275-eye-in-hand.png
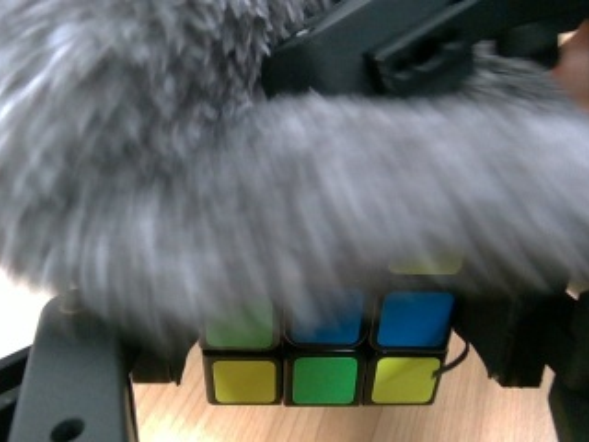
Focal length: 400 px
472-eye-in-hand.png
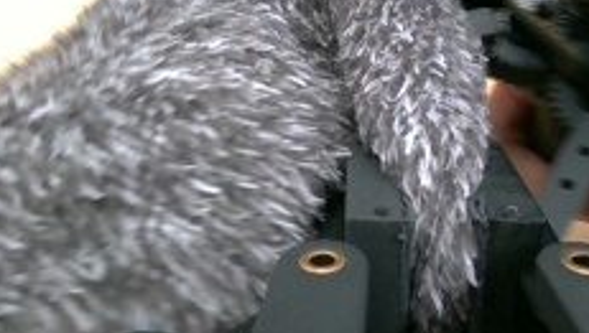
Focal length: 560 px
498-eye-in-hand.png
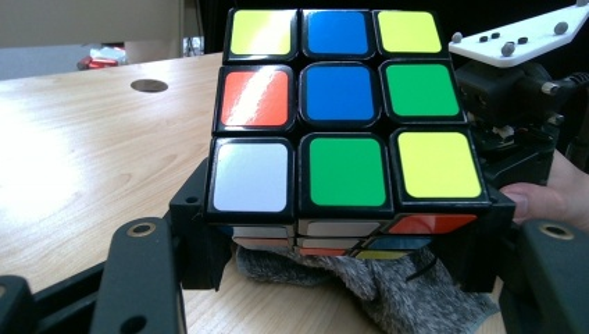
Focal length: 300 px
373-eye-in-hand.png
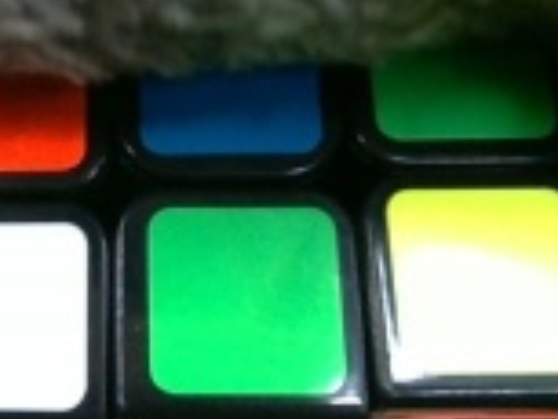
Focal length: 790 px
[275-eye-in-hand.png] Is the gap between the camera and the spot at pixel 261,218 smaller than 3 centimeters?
no
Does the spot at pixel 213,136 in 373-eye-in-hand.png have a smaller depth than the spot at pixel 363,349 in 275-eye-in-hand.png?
yes
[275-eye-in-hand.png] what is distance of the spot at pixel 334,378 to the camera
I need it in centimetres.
10.0 centimeters
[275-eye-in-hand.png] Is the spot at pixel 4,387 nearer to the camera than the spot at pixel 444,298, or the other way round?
the spot at pixel 4,387
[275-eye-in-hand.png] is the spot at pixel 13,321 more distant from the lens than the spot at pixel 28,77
yes
